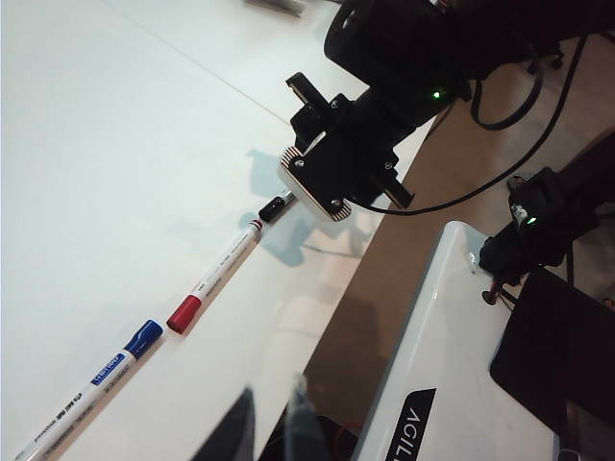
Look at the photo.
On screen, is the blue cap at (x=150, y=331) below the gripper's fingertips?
No
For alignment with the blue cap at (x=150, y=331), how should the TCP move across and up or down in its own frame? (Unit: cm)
left: 13.0, then down: 17.0
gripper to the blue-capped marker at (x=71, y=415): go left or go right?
left
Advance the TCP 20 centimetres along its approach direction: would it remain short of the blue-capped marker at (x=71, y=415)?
No
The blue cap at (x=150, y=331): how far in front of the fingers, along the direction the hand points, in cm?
21.2
